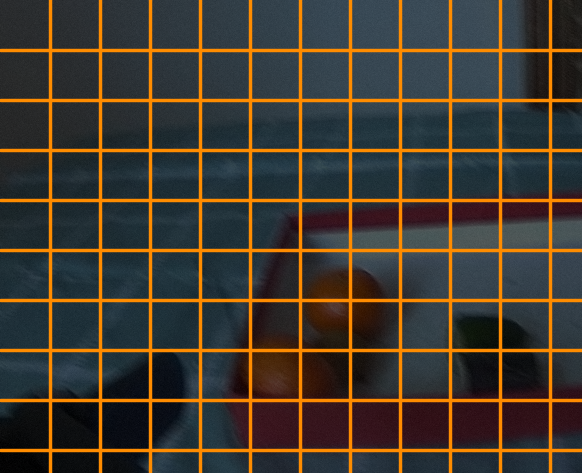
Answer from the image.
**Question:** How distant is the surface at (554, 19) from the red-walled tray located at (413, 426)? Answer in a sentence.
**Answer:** I'd say 77.1 centimetres.

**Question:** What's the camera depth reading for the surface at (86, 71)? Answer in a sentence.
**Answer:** Its depth is about 93.6 centimetres.

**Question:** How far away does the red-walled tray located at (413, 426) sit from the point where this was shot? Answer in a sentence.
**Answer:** The depth is 25.2 centimetres.

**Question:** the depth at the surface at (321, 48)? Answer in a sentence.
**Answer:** I'd estimate 93.1 centimetres.

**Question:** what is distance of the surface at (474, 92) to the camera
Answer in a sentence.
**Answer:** Its depth is about 96.1 centimetres.

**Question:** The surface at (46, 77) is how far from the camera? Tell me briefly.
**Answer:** 93.7 centimetres or so.

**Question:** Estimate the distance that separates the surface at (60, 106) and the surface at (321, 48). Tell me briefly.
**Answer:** Estimated: 42.8 centimetres.

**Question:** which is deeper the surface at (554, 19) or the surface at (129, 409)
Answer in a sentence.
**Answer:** I'd go with the surface at (554, 19).

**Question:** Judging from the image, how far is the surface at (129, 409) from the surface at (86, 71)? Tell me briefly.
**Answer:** Just about 91.8 centimetres.

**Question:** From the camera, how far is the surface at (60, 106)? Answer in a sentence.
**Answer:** Its depth is about 95.6 centimetres.

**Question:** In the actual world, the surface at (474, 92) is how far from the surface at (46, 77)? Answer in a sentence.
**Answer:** I get 69.0 centimetres.

